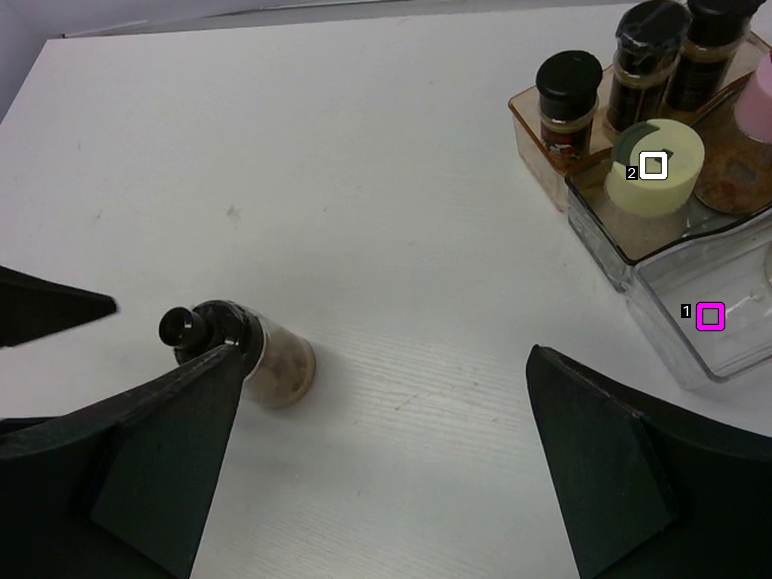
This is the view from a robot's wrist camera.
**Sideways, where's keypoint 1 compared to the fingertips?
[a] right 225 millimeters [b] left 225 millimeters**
a

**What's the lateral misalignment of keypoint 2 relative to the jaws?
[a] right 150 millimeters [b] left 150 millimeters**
a

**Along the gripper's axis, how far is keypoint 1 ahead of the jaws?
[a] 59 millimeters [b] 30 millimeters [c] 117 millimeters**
c

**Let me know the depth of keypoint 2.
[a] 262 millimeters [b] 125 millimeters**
a

